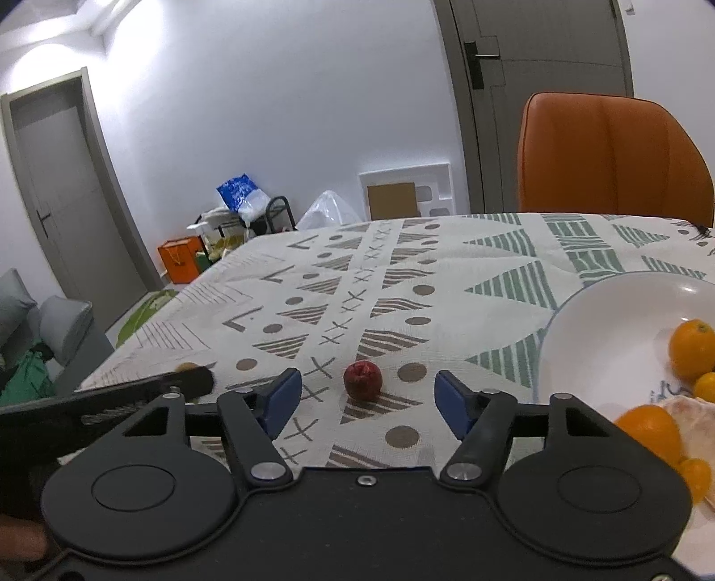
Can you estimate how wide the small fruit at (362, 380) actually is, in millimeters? 24 mm
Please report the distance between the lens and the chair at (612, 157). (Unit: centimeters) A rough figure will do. 50 cm
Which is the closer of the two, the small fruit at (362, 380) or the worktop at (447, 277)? The small fruit
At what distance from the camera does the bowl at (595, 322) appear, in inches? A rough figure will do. 7 in
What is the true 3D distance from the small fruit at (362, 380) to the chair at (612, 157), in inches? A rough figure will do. 27 in
